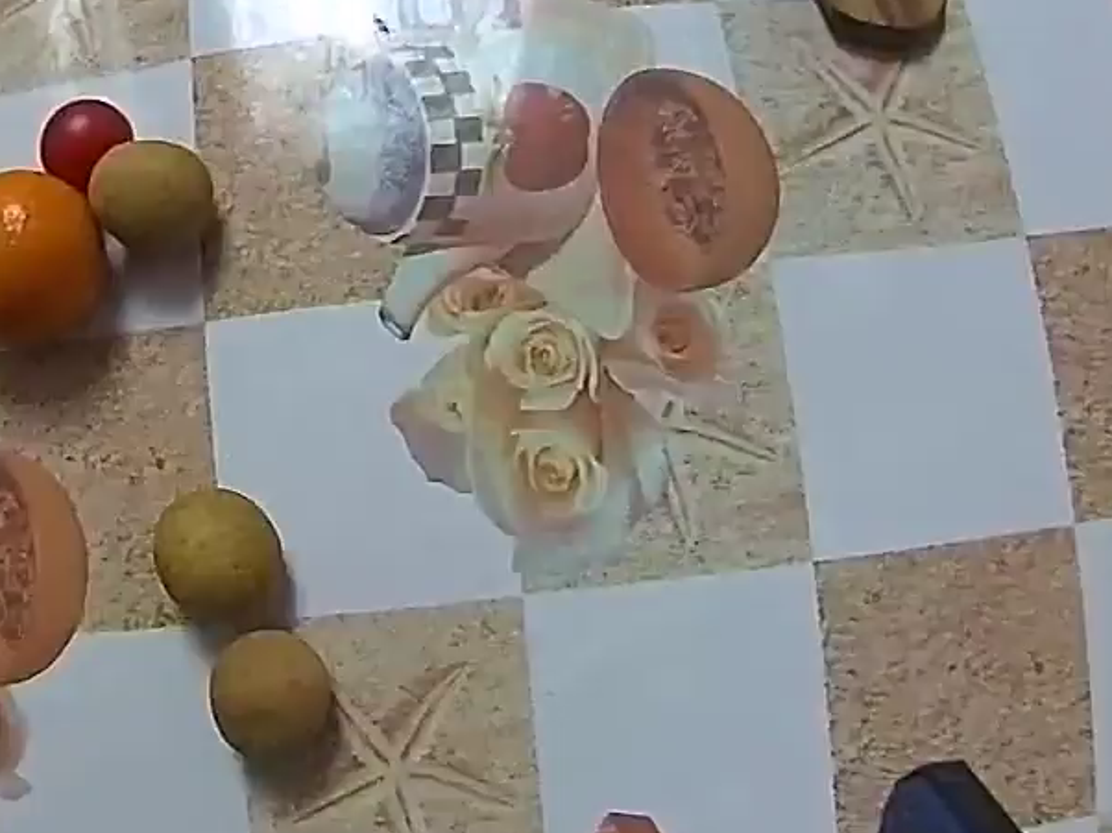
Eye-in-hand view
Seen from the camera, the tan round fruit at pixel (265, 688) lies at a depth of 9 inches.
